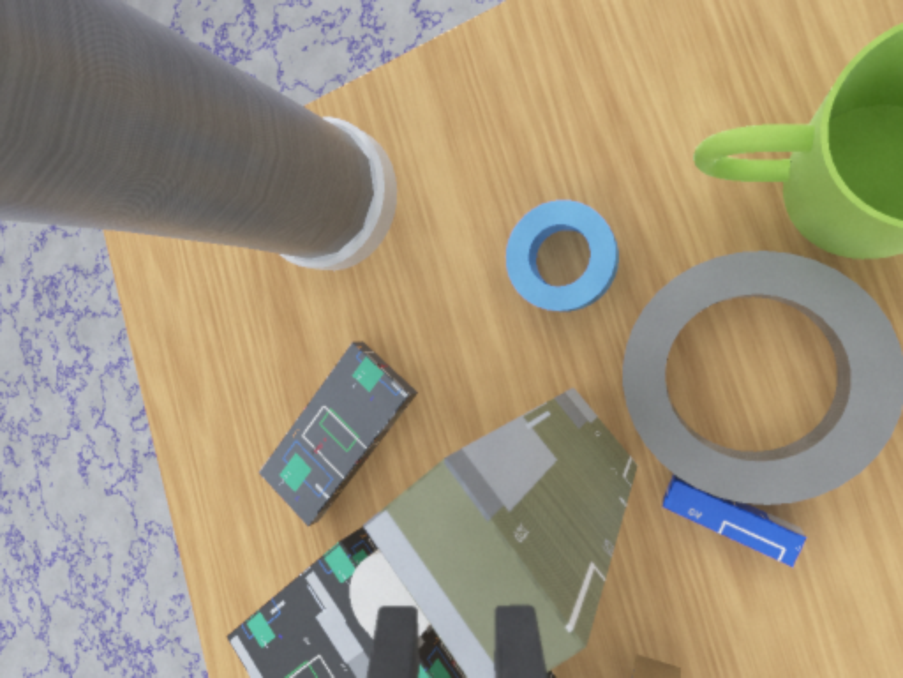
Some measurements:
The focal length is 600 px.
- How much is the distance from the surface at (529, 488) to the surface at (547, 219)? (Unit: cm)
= 17.4
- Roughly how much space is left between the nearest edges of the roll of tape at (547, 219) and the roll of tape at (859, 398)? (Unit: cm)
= 2.2
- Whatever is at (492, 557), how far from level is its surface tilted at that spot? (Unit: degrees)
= 0
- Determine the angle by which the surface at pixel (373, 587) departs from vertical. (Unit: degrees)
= 90
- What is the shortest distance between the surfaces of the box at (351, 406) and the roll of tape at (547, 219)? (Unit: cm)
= 8.7
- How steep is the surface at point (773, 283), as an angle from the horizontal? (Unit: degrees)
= 0
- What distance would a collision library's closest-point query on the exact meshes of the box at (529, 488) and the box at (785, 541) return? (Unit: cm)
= 1.7
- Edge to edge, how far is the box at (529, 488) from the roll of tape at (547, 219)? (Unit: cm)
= 4.1
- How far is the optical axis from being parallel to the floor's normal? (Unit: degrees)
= 21
